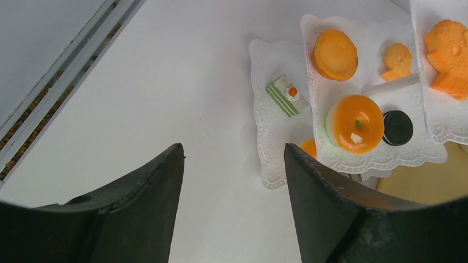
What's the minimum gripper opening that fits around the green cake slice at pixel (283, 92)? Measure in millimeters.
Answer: 38 millimeters
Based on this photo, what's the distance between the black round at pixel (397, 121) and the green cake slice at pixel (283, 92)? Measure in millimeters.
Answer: 164 millimeters
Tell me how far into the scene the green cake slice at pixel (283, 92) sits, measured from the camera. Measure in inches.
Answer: 16.5 inches
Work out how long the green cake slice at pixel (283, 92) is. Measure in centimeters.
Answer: 6.5 centimeters
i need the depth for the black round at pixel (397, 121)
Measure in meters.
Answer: 0.332 meters
